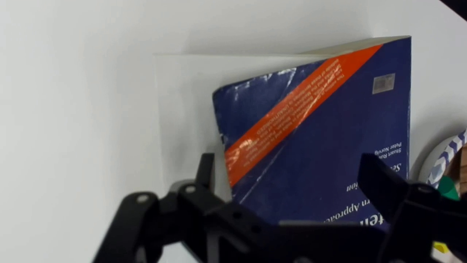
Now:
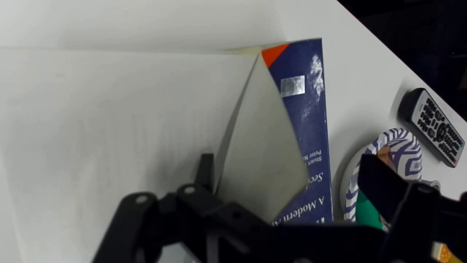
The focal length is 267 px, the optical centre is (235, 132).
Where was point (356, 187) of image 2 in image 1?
[437, 178]
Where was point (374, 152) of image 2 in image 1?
[460, 144]
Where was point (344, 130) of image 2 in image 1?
[424, 122]
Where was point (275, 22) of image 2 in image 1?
[363, 20]
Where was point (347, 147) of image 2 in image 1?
[428, 138]
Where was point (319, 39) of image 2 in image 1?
[409, 38]
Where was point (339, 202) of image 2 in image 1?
hidden
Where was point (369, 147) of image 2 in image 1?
[454, 139]
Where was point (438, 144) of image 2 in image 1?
out of view
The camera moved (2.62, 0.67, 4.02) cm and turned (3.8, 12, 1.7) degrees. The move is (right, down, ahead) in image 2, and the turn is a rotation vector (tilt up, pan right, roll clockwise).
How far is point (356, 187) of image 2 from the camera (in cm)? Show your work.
Same point in image 1: (437, 178)
Lens distortion: small
Without the rotation = (437, 178) rotated by (-3.8, -12, -1.7) degrees = (363, 185)
Parallax in x = 363 − 356 = 7 px, too small to triangulate
Estimated depth ≈ 28.3 cm
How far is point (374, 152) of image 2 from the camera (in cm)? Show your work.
Same point in image 1: (460, 144)
Lens distortion: small
Without the rotation = (460, 144) rotated by (-3.8, -12, -1.7) degrees = (379, 154)
Parallax in x = 379 − 374 = 5 px, too small to triangulate
Estimated depth ≈ 28.8 cm
